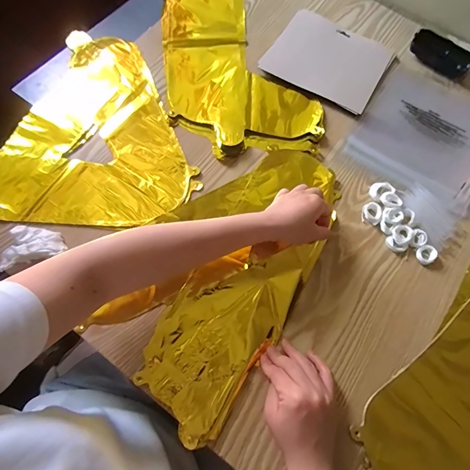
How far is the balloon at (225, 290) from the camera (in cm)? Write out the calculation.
Opposite edges: (313, 158), (141, 387)
True size ≈ 39.0 cm
Apparent size = √((313 − 141)² + (387 − 158)²) = 286 px
Focal length ≈ 330 px
Depth = focal length × true size / apparent size = 330 × 39.0 / 286 = 45.0 cm
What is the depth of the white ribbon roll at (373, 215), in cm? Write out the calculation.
Opposite edges: (373, 201), (373, 225)
True size ≈ 3.5 cm
Apparent size = 225 − 201 = 24 px
Depth = focal length × true size / apparent size = 330 × 3.5 / 24 = 48.1 cm
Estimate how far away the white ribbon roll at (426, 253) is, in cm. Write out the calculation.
Opposite edges: (417, 260), (436, 249)
True size ≈ 3.0 cm
Apparent size = √((436 − 417)² + (260 − 249)²) = 22 px
Depth = focal length × true size / apparent size = 330 × 3.0 / 22 = 45.0 cm
